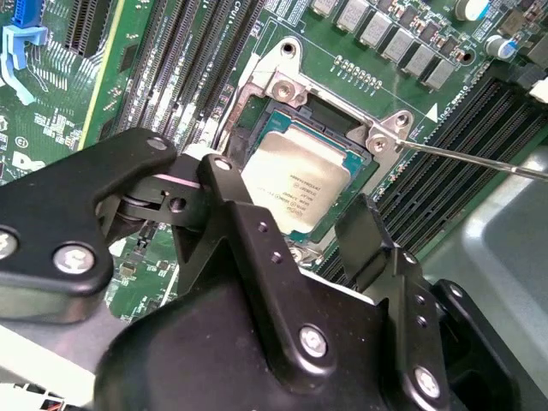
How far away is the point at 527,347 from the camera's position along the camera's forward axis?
0.413 feet

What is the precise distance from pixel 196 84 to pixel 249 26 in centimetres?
2.9

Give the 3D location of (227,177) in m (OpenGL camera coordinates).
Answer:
(-0.014, 0.008, -0.103)

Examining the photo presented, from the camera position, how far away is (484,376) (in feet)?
0.302

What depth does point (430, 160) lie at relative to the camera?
0.499 ft

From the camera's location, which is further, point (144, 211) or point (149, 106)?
point (149, 106)

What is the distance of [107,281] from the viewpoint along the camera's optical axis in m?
0.060

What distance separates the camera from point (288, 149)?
142 mm

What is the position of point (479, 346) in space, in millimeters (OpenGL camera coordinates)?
(59, -41, -96)

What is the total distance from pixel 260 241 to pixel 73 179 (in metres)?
0.044

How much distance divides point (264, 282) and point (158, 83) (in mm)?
98

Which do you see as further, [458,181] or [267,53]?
[458,181]

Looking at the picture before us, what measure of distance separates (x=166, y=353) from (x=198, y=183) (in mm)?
61

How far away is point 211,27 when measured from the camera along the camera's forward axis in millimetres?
122

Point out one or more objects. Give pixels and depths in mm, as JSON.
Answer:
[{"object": "socket", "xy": [248, 90], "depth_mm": 134}]

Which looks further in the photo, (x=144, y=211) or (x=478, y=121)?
(x=478, y=121)

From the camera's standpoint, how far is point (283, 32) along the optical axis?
0.124 metres

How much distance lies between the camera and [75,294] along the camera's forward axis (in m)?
0.055
